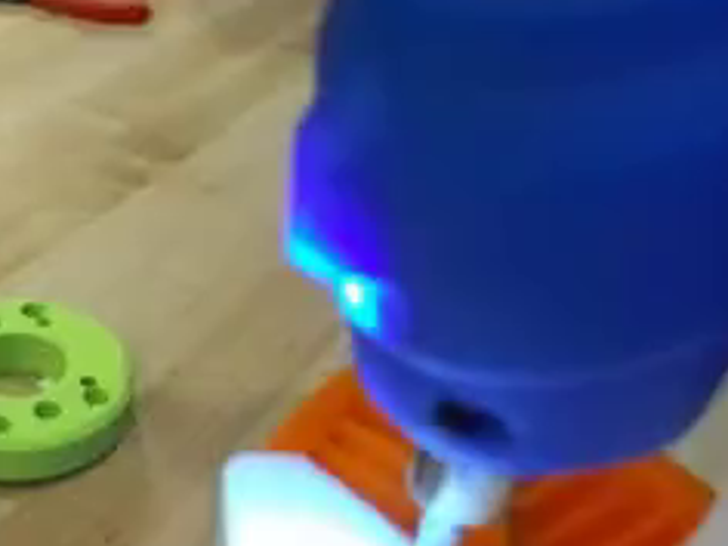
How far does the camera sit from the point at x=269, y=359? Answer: approximately 0.461 m
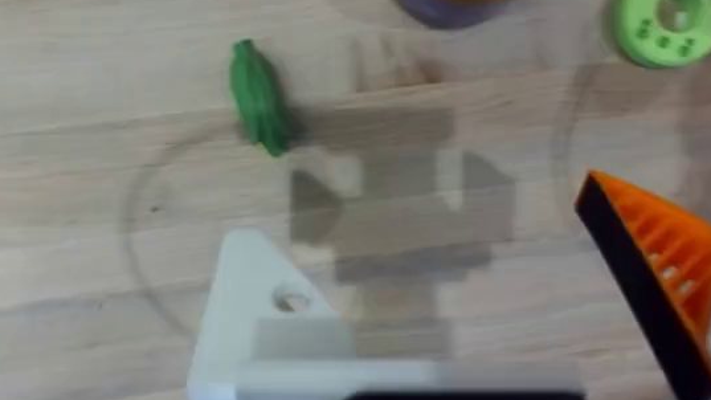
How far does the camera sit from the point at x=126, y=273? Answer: approximately 0.400 m
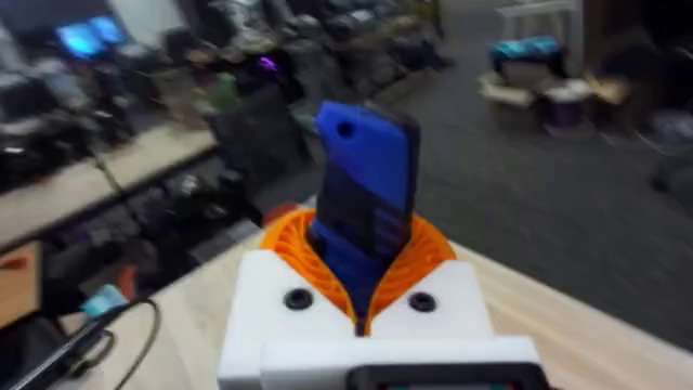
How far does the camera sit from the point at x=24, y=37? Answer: approximately 4.451 m
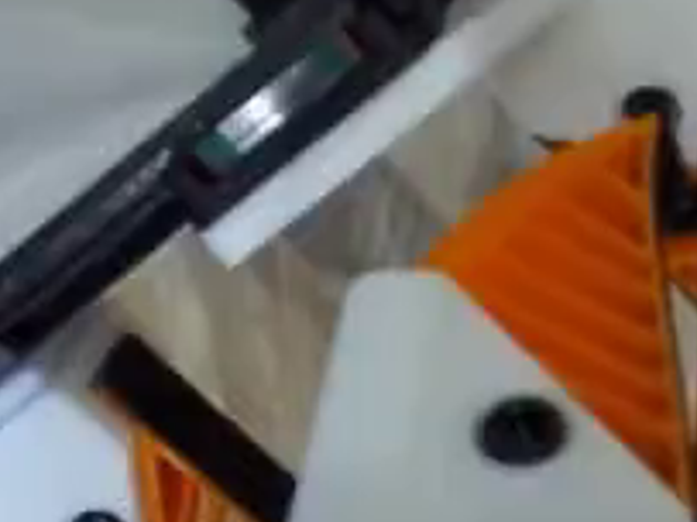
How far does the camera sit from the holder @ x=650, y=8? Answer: approximately 0.190 m
